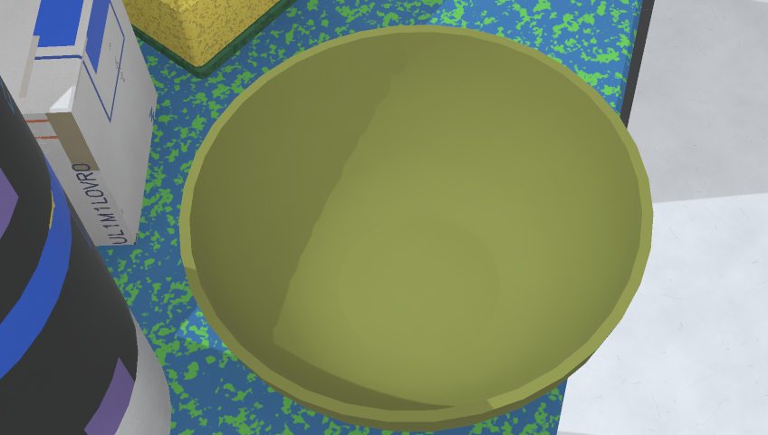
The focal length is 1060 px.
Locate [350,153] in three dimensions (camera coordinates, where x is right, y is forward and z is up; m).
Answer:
(-0.011, 0.348, 0.021)

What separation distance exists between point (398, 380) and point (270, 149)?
82 millimetres

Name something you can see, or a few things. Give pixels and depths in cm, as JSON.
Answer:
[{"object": "bowl", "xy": [416, 227], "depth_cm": 34.7}]

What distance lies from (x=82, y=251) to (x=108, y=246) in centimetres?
11.0

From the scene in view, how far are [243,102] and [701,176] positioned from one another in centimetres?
88.4

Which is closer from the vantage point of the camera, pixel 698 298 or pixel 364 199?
pixel 364 199

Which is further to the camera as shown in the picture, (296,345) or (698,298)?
(698,298)

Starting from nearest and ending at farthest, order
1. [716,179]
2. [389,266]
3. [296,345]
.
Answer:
[296,345]
[389,266]
[716,179]

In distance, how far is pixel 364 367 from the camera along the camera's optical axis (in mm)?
319

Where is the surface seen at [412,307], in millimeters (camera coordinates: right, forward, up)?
(9, 331, -28)

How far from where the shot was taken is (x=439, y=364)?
0.32 metres

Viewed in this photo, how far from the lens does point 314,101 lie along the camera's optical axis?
1.103ft

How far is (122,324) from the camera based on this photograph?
27.5 cm

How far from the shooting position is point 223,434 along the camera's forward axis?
12.44 inches

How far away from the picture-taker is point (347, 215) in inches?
13.73

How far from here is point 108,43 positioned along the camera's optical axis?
1.085 feet

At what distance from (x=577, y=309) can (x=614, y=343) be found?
73.5 centimetres

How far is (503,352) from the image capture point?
0.32 m
